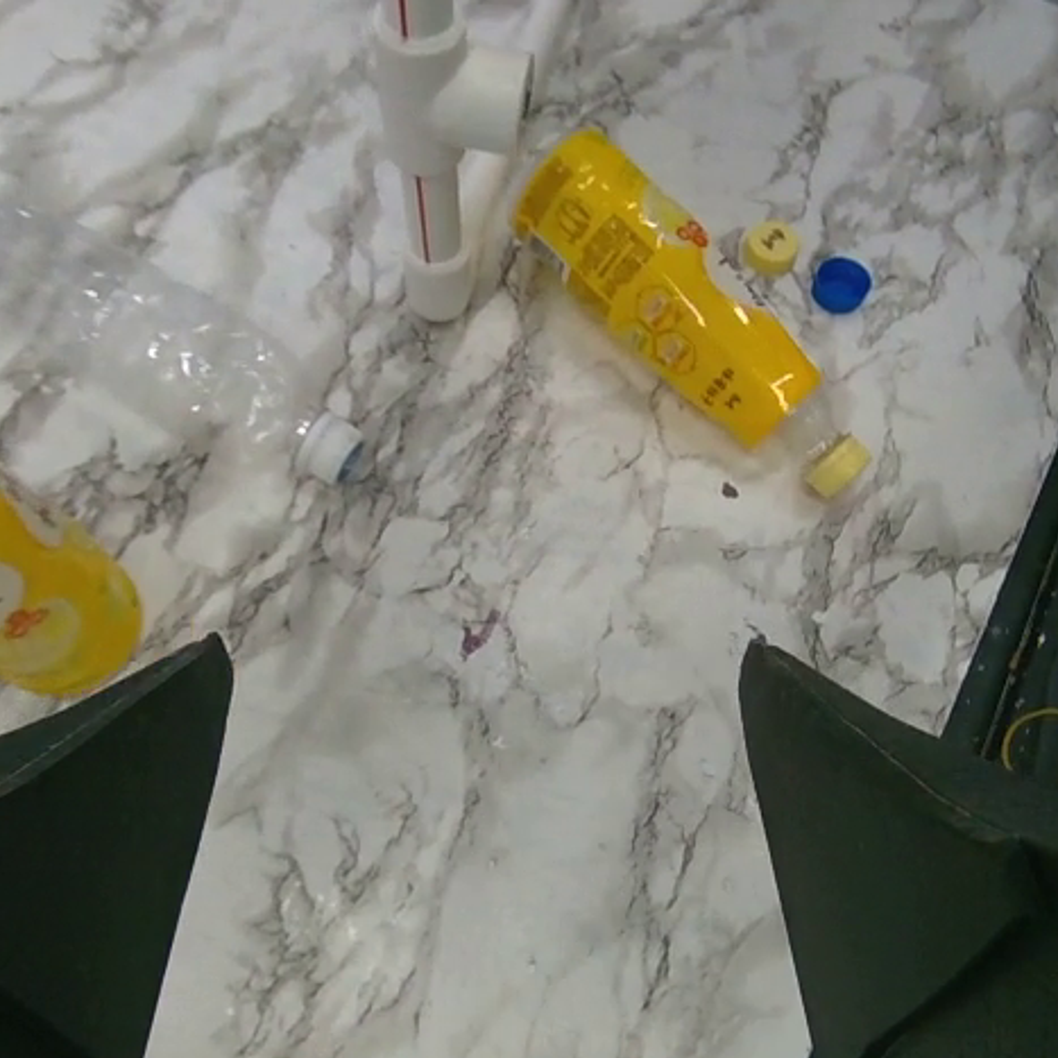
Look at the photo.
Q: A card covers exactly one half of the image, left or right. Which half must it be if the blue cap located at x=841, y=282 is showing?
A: Left
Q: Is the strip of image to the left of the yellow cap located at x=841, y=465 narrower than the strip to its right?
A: No
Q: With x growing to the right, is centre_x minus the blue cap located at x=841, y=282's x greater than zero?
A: No
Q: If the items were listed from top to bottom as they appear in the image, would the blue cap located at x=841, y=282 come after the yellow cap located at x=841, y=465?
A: No
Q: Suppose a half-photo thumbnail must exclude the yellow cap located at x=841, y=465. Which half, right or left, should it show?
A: Left
